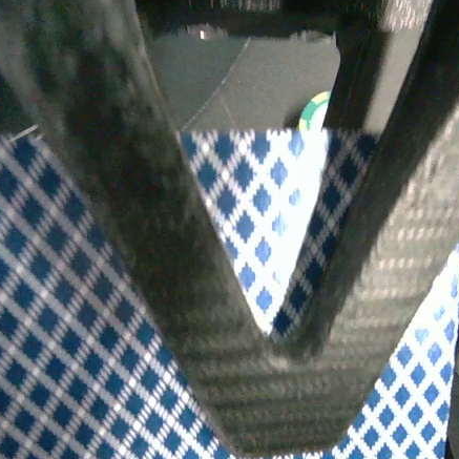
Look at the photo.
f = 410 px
If the picture were reflected across its vertical centre line, is the green chip at (315, 108) then to the right or left of the playing card at (46, 353)? Return JSON.
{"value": "left"}

Plotting raw top-origin pixel (x, y) centers on a standard y-up chart, which point sits nearer the chart's top, the green chip at (315, 108) or the playing card at (46, 353)? Return JSON.
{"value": "the playing card"}

Zoomed in at the bottom of this image and scrolling up, which of the green chip at (315, 108) or the playing card at (46, 353) comes into view first? Return JSON.
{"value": "the playing card"}

With two side-by-side cameras at this spot, which would have the smaller pixel offset between views: the green chip at (315, 108) or the playing card at (46, 353)? Return JSON.
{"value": "the green chip"}

A person stands opposite the camera, facing it. Is 'reach right from the green chip at (315, 108)' the right advice for getting the playing card at (46, 353)? Return JSON.
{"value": "yes"}

